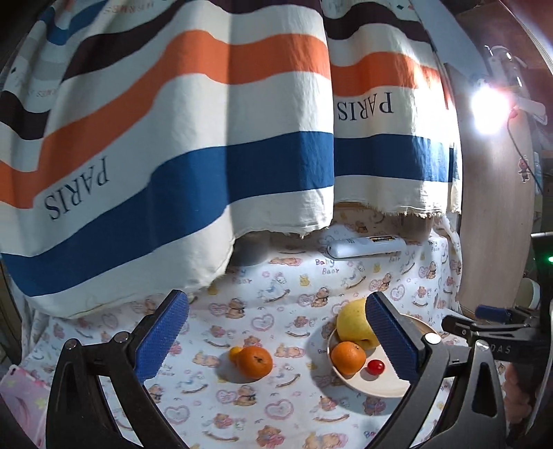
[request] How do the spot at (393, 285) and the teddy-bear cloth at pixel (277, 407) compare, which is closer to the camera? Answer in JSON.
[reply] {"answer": "teddy-bear cloth at pixel (277, 407)"}
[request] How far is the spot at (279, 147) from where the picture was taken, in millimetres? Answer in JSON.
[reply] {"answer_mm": 218}
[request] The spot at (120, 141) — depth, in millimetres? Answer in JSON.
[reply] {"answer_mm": 175}
